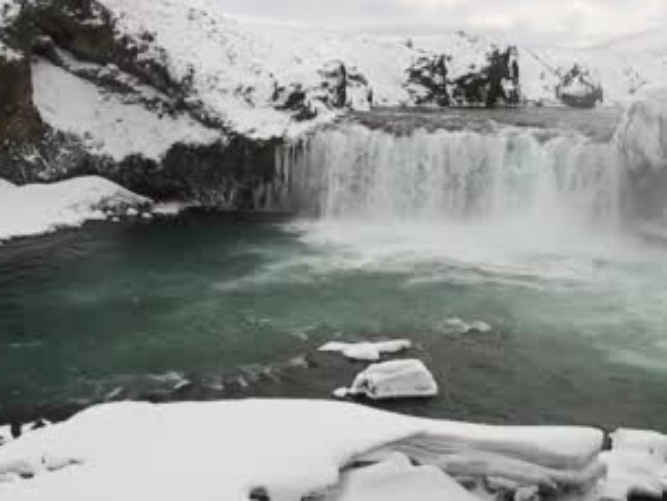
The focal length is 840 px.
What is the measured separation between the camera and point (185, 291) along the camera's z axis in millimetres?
20315

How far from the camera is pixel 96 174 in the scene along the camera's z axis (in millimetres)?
31792

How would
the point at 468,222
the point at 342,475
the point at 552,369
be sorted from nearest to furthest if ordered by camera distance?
the point at 342,475, the point at 552,369, the point at 468,222

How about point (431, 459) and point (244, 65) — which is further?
point (244, 65)

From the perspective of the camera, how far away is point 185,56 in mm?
33932

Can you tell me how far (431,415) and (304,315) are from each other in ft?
19.7

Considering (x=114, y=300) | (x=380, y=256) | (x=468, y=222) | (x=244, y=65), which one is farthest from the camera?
(x=244, y=65)

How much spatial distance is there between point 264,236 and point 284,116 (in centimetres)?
750

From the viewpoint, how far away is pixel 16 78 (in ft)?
101

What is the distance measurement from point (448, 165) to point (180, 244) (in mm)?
9955

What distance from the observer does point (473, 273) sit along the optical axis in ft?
72.2

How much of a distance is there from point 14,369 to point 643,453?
10361 millimetres

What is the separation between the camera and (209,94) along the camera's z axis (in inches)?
1298

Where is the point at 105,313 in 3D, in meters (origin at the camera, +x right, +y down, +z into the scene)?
(-4.93, 1.37, 18.45)

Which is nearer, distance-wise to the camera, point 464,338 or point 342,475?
point 342,475

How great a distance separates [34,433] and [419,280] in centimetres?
1232

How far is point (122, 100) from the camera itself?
110 ft

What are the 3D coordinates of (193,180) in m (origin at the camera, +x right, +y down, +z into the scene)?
(-5.29, -2.65, 32.22)

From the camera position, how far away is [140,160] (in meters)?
31.9

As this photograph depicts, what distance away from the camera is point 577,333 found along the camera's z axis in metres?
16.7

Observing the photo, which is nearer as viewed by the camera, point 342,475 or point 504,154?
point 342,475

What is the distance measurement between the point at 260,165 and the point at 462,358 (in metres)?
17.9

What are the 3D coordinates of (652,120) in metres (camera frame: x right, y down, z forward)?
(9.65, -3.92, 25.26)
